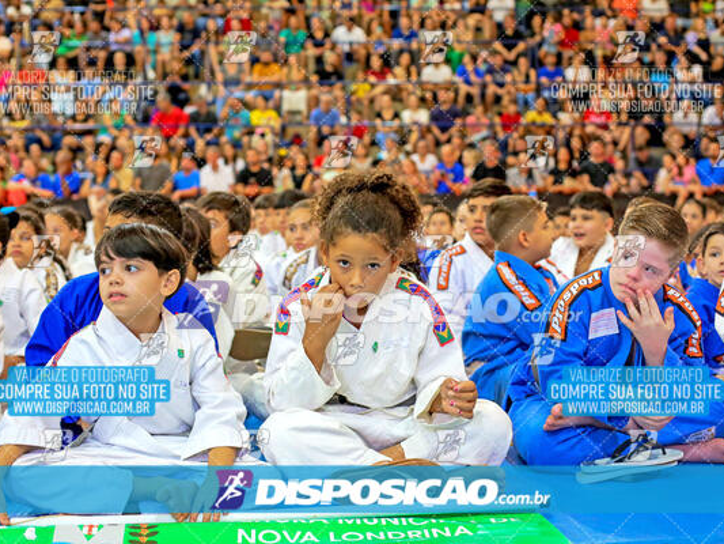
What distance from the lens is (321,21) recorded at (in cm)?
768

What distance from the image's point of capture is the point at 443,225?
4.51 m

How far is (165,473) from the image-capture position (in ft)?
6.42

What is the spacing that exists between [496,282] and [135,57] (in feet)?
16.9

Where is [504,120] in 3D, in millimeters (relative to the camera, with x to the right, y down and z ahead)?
(1104, -1172, 6754)

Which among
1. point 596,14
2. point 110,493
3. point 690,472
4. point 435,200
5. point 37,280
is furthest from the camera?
point 596,14

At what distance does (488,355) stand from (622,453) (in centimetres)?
67

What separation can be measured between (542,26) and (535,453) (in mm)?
5589

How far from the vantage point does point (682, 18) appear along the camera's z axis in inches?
287

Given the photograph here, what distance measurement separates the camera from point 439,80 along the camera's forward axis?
7.05m

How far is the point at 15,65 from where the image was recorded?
6576 millimetres

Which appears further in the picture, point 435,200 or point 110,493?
point 435,200

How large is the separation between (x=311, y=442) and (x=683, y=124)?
506cm

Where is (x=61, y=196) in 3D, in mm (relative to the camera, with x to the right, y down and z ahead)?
(-2104, -528, 6105)

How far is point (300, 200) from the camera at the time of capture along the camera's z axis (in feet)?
14.4

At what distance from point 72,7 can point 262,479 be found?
632 cm

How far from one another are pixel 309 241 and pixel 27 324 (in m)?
1.34

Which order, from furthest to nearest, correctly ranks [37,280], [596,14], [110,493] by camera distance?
[596,14] > [37,280] > [110,493]

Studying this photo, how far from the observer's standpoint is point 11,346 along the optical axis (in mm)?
3120

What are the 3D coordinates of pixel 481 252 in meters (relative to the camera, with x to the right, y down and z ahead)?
(0.47, -0.08, 3.39)

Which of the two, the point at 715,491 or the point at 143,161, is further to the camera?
the point at 143,161

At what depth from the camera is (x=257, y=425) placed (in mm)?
2714
